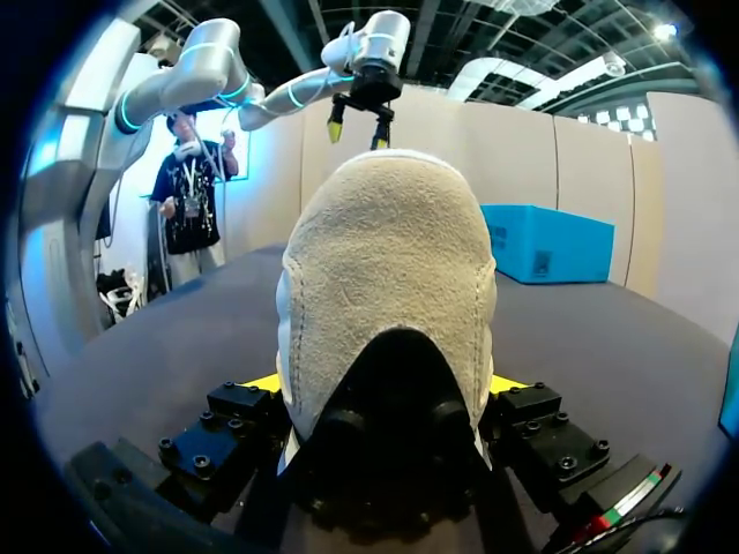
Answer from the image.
1. I want to know how far pixel [295, 216] is from the camera. In centimetres, please. Just the number.
189.5
2. Depth to pixel [408, 102], please. In centimetres, please. Just the number.
139.8
3. If I'm looking through this camera, how far away is pixel [259, 296] (centimetres)? Just the number.
31.1
4. Please tell me whether pixel [225, 380] or pixel [194, 269] is farther from the camera.
pixel [194, 269]
5. How distant is pixel [259, 296] from pixel [266, 359] (centimetres)? Just the number.
16.7
